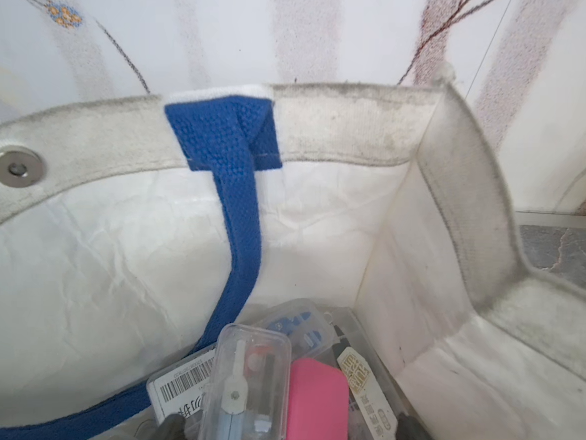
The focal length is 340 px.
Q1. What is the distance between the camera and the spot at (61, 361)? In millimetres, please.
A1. It's roughly 153 mm from the lens.

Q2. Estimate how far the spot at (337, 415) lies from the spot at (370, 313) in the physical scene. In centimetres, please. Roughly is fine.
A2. The distance is about 6 cm.

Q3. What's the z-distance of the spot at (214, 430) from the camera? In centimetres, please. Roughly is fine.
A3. Maybe 18 cm.

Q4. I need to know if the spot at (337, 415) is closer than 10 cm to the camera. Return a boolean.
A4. false

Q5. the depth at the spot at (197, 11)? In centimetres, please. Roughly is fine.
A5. 27 cm, roughly.

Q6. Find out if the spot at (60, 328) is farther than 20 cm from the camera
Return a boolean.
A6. false

